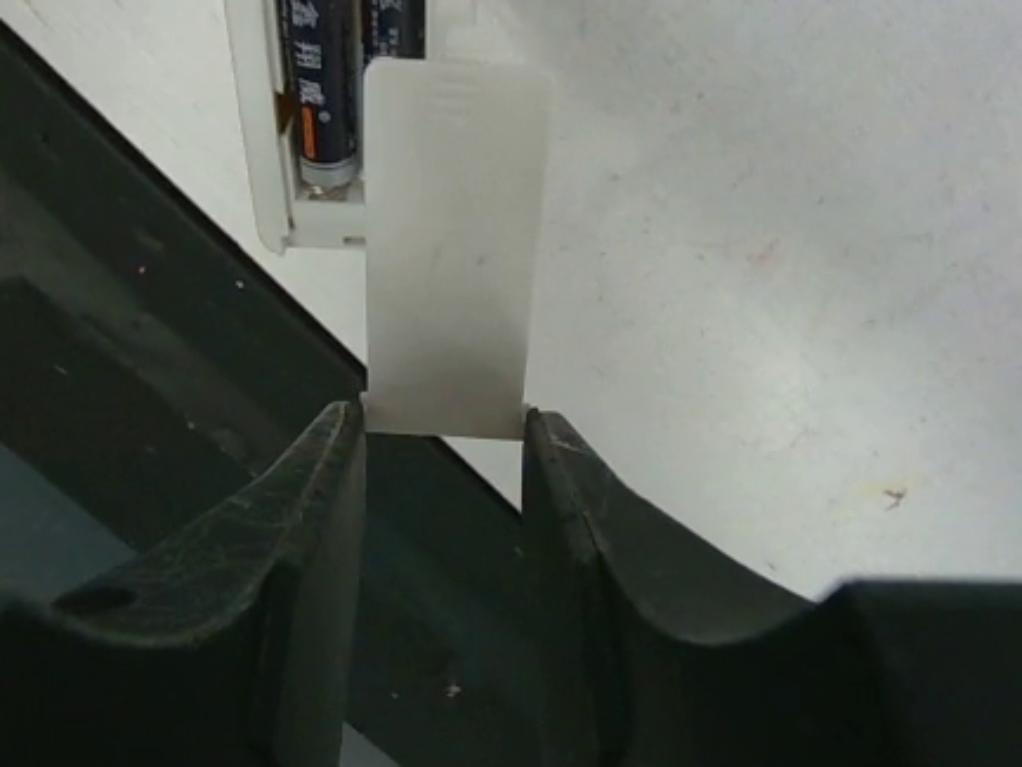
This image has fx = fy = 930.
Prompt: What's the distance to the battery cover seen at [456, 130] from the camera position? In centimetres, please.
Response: 12.4 centimetres

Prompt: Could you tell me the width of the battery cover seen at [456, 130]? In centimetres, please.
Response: 2.4 centimetres

